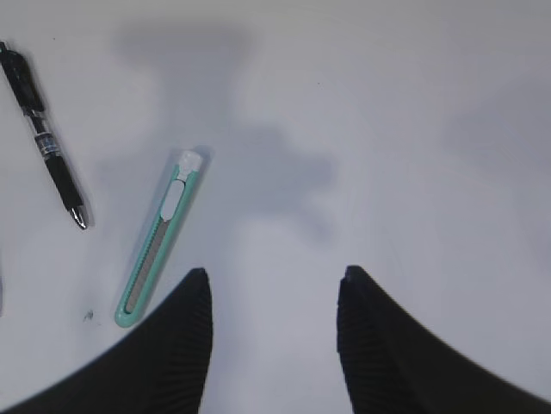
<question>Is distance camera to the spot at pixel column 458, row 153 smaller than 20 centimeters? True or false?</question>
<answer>False</answer>
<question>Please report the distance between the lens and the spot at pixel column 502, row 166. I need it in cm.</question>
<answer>Close to 30.4 centimeters.</answer>
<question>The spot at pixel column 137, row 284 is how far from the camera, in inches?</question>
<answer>Roughly 11.4 inches.</answer>
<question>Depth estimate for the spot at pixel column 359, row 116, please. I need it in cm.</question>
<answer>Somewhere near 30.7 centimeters.</answer>
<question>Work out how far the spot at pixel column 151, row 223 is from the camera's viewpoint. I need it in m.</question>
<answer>Roughly 0.300 meters.</answer>
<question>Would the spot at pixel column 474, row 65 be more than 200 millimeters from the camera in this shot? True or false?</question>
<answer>True</answer>
